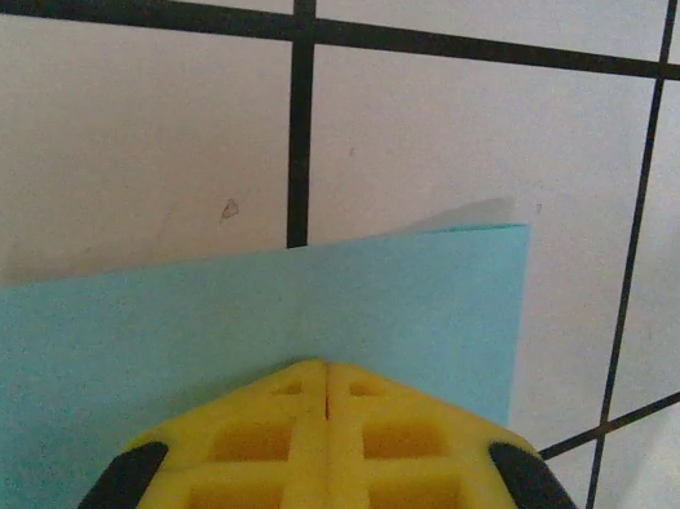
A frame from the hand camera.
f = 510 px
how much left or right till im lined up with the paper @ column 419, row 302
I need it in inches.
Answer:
right by 0.8
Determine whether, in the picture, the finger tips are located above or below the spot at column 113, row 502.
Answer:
above
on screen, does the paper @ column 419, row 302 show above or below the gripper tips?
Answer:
above
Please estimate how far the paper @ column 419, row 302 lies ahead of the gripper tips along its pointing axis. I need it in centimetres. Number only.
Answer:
1.3
